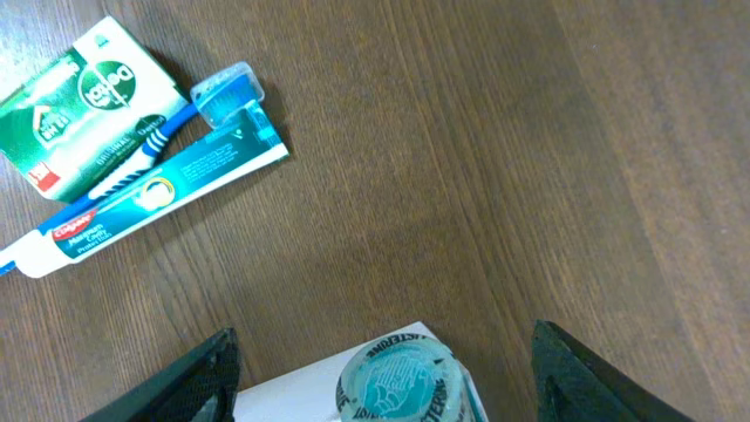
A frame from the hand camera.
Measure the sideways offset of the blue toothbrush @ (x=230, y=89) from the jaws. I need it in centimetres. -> For the blue toothbrush @ (x=230, y=89): 7.9 centimetres left.
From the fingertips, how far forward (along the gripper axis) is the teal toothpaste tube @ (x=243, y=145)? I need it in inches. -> Close to 5.2 inches.
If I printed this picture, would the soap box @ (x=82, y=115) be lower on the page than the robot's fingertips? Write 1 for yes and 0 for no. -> 0.
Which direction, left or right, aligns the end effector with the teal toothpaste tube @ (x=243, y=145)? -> My answer: left.
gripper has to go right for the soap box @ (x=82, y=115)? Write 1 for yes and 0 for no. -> 0
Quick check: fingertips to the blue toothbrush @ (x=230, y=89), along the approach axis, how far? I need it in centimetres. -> Still 14.5 centimetres.
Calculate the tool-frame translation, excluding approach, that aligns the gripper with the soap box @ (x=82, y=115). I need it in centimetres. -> It's 14.6 centimetres left and 3.6 centimetres up.
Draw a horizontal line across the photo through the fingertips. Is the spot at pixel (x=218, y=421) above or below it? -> The spot at pixel (x=218, y=421) appears below the fingertips in the photo.
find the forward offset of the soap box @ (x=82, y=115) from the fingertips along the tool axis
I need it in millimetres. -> About 119 millimetres along the axis.
